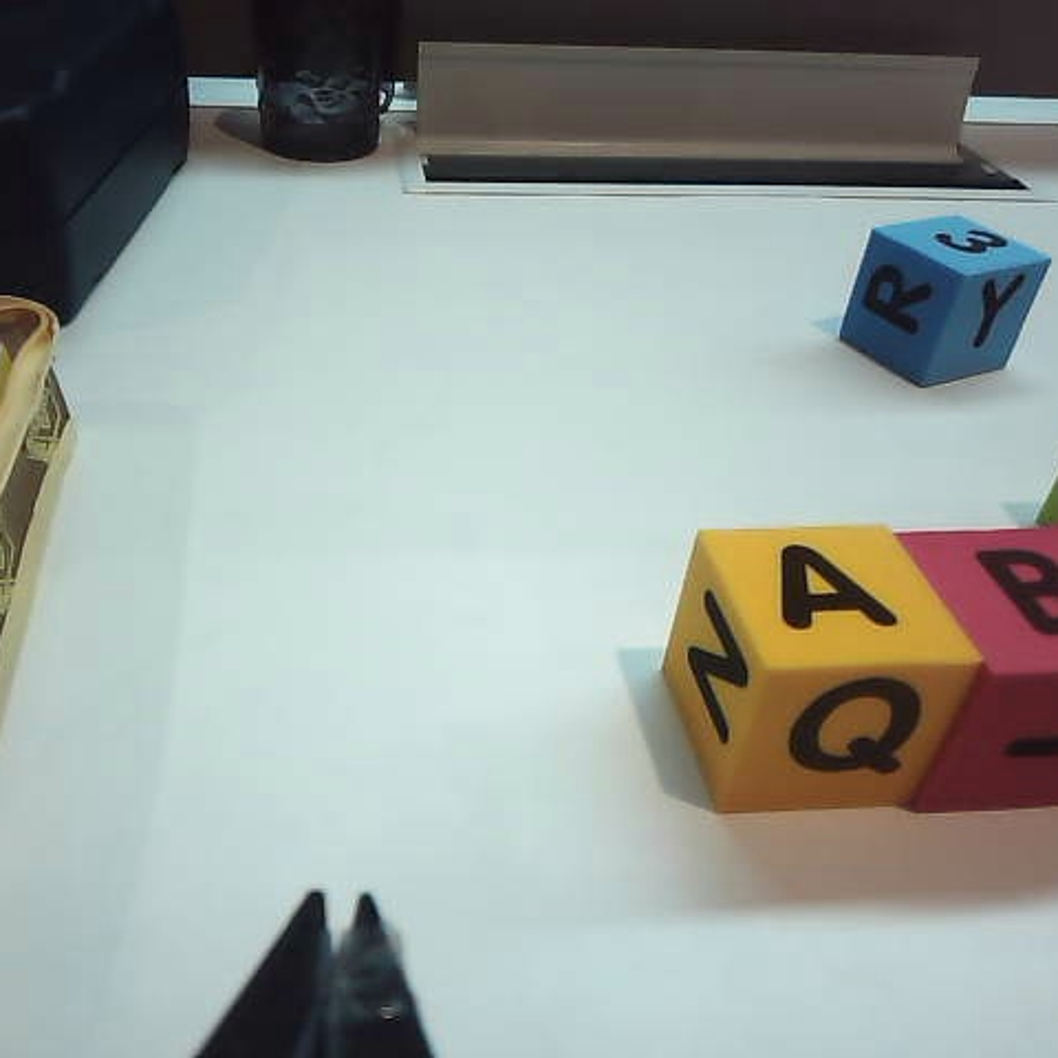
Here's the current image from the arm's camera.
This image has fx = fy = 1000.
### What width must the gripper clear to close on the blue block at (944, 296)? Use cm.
7.2 cm.

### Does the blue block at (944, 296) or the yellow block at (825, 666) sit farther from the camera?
The blue block.

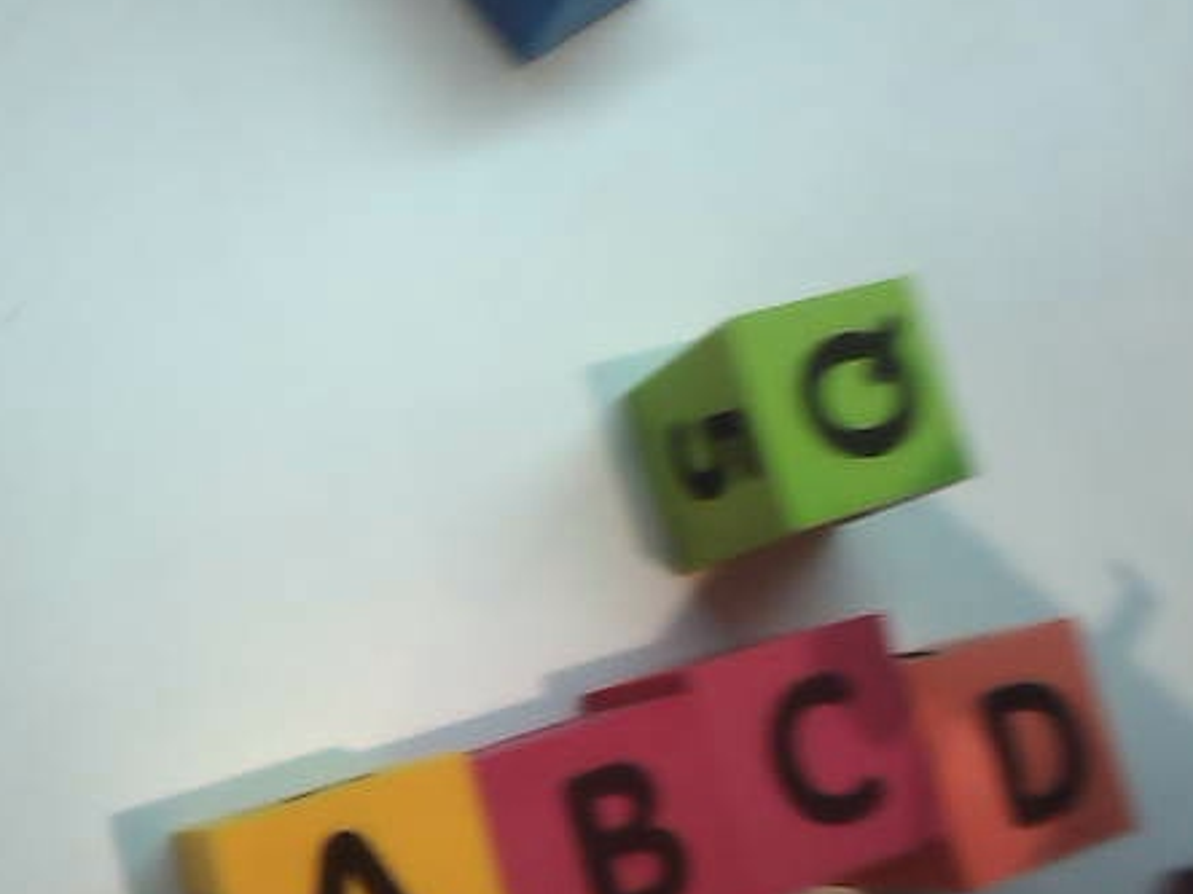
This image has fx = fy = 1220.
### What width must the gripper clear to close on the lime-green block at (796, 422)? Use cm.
4.9 cm.

